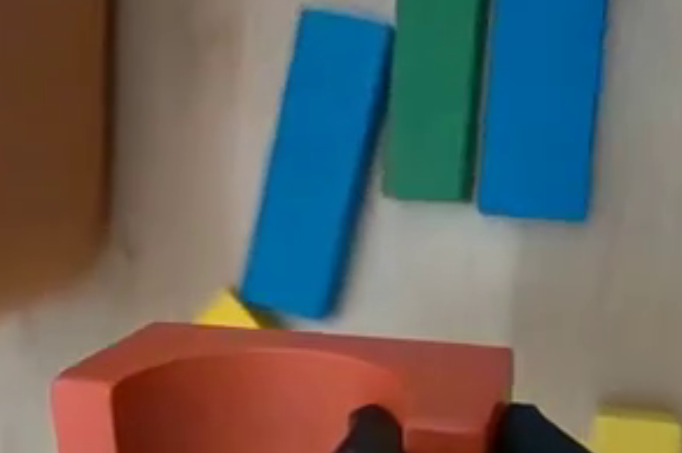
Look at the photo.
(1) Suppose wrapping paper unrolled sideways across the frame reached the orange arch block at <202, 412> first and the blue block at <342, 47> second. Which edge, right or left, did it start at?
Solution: left
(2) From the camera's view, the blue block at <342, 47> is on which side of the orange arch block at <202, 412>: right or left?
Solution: right
